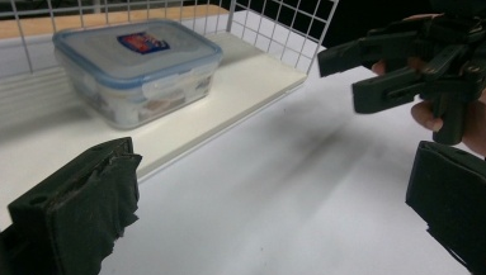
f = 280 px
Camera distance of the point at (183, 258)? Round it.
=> 7 inches.
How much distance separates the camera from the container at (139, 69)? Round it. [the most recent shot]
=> 8 inches.
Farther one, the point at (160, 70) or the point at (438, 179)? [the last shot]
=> The point at (160, 70).
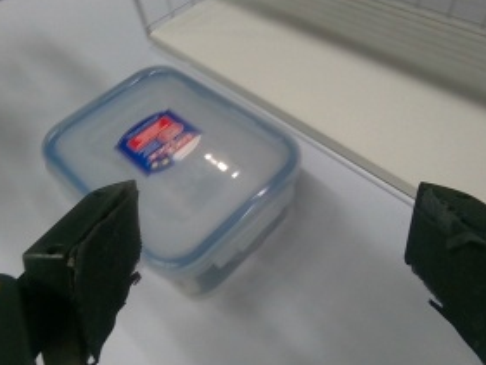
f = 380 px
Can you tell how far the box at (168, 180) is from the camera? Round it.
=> 7 inches.
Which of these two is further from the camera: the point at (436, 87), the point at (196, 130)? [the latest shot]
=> The point at (436, 87).
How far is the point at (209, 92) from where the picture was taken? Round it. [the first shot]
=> 12 inches.
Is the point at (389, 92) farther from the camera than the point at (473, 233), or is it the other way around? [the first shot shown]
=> The point at (389, 92).
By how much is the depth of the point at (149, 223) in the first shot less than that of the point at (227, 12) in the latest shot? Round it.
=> 6 inches.
